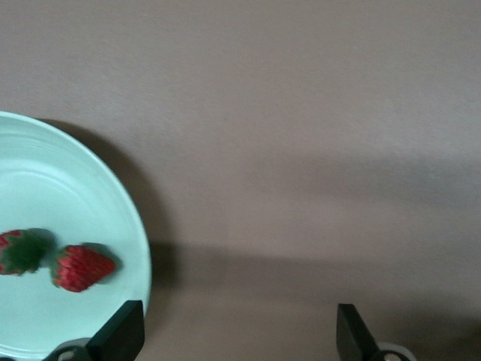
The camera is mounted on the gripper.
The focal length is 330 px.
<question>how far the strawberry at pixel 78,266 from gripper fingers
Roughly is fine.</question>
<answer>5 inches</answer>
<question>how far the plate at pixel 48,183 from gripper fingers
Roughly is fine.</question>
<answer>7 inches</answer>
